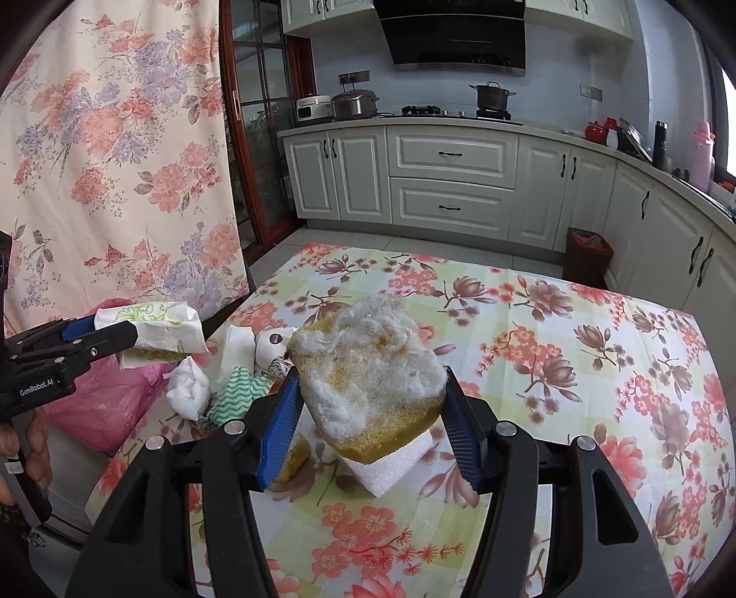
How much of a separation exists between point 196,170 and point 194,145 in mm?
66

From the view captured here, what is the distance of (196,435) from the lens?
243 mm

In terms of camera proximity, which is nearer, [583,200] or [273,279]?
[273,279]

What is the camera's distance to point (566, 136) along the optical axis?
3.266 ft

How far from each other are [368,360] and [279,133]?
2.055 meters

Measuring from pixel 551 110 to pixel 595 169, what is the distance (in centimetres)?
63.6

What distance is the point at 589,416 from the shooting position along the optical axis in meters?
0.211

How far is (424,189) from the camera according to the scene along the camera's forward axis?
5.111 feet

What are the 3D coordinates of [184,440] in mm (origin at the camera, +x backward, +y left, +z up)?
(-237, 204, -150)

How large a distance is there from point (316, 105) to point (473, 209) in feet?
4.315

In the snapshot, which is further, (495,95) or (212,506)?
(495,95)

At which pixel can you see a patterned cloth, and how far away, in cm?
(235, 391), 24.6 cm

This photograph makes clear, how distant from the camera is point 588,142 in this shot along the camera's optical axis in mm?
948

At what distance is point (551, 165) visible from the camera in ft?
3.750

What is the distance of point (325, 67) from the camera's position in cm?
169.6

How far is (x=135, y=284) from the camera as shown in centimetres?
45.4

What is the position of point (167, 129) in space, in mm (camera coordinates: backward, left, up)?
(-420, 451, 388)

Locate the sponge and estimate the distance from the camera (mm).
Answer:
(368, 377), 105 mm

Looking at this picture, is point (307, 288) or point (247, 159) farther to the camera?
point (247, 159)
